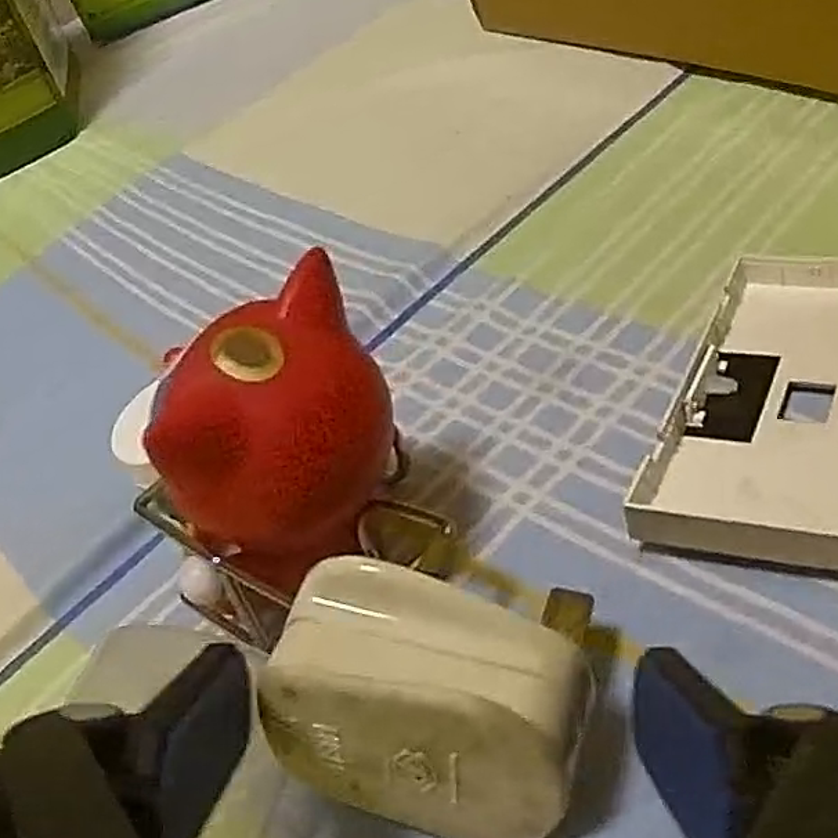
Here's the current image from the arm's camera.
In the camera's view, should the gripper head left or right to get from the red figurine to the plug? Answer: Right
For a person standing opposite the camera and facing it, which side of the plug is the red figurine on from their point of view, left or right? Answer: Right
